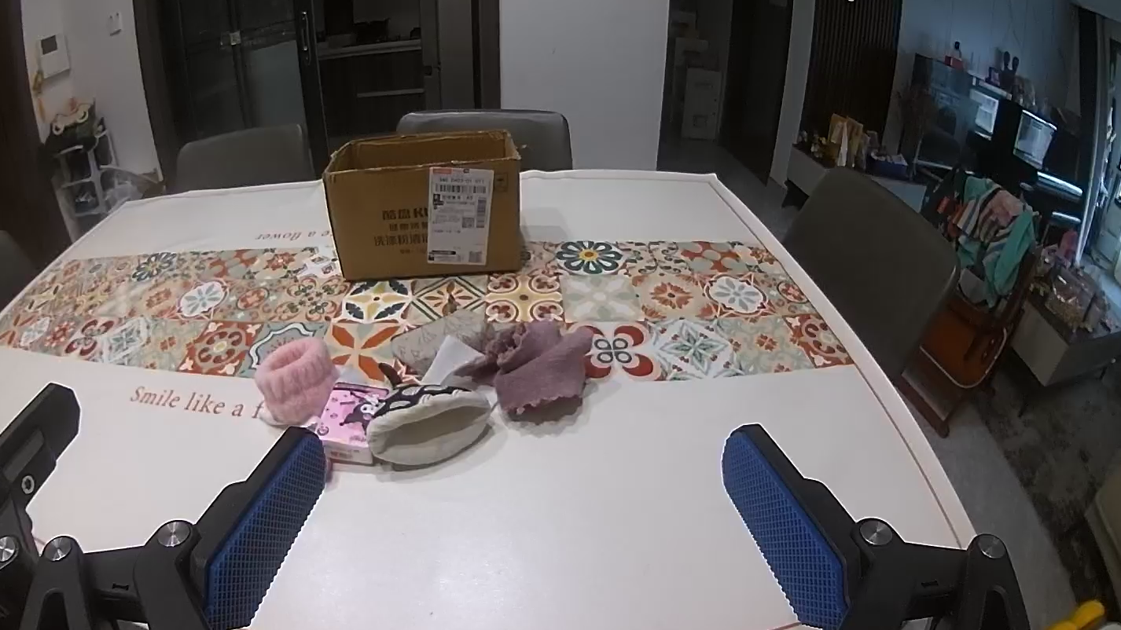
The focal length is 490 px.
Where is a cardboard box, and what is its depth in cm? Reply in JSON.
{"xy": [382, 212], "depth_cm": 55.0}
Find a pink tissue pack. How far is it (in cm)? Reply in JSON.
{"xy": [343, 421], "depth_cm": 37.5}
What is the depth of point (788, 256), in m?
0.648
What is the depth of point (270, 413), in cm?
40.1
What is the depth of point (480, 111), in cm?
94.9
